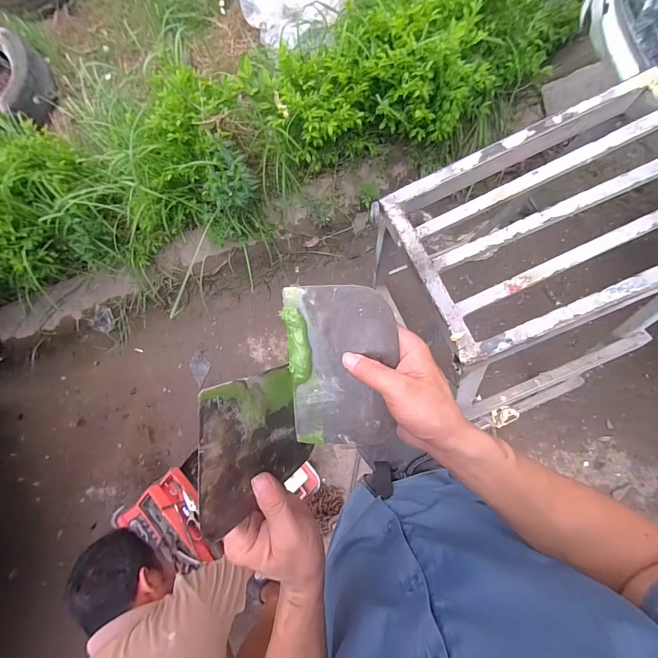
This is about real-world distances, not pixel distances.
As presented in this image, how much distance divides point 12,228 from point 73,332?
2.169 ft

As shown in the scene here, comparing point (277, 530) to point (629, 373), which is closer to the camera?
point (277, 530)

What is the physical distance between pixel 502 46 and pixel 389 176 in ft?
1.938

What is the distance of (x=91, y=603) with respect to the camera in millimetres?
667

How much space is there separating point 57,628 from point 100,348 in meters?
1.258

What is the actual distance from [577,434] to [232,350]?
4.853ft

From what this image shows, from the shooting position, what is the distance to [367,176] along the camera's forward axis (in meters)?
1.542

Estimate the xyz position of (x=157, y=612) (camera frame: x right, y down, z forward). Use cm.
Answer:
(-34.6, 57.3, 65.7)

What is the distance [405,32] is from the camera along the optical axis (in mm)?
1053

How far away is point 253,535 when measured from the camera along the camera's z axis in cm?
26.8

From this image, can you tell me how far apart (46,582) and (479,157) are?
7.380 feet

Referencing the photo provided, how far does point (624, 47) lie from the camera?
2.244ft

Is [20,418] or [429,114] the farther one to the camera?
[20,418]

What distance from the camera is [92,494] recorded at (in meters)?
1.482

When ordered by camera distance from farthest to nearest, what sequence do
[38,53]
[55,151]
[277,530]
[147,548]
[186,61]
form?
[38,53] → [186,61] → [55,151] → [147,548] → [277,530]

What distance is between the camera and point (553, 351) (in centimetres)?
129.4

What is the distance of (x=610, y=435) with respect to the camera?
4.042 feet

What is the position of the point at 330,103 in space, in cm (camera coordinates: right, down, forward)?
(0.7, -81.8, 118.3)

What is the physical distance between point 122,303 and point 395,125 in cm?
152.7

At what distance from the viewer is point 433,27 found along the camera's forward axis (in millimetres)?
1110

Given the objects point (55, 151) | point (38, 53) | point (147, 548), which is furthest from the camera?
point (38, 53)

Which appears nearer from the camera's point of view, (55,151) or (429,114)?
(429,114)

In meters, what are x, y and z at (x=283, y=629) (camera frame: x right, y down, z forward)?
(-0.041, 0.273, 0.295)
